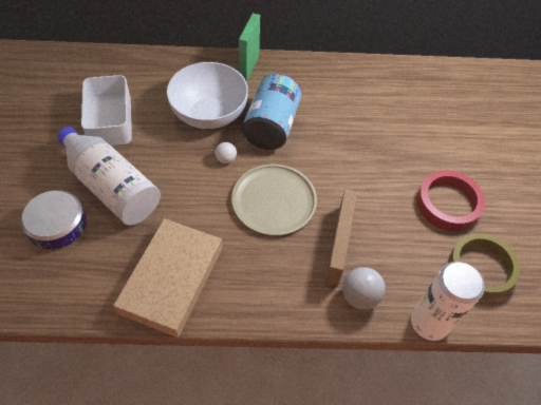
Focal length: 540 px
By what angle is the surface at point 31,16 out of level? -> approx. 90°
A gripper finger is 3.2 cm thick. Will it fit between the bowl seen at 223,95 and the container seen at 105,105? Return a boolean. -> true
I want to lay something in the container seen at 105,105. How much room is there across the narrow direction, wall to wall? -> approx. 6.7 cm
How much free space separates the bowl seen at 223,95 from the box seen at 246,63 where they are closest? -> approx. 2.9 cm
